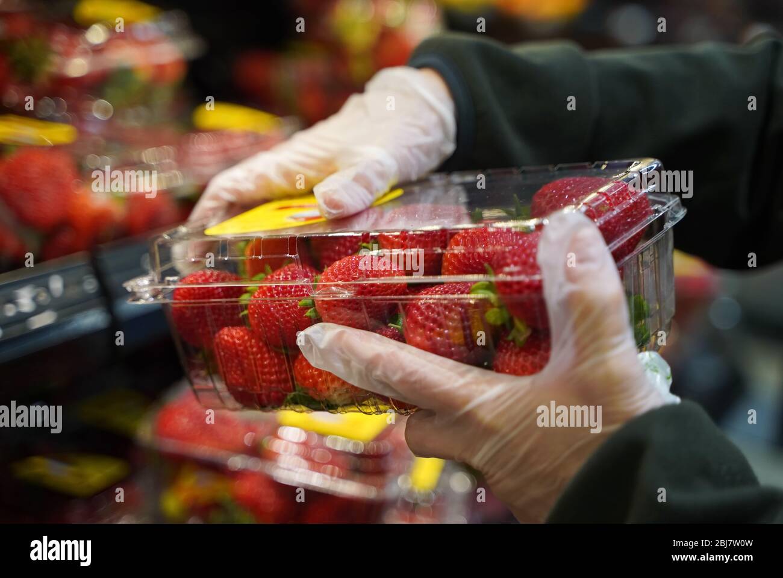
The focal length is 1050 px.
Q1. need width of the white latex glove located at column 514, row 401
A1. roughly 10.8 cm

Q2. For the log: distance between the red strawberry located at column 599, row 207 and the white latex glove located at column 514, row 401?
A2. roughly 7.0 cm

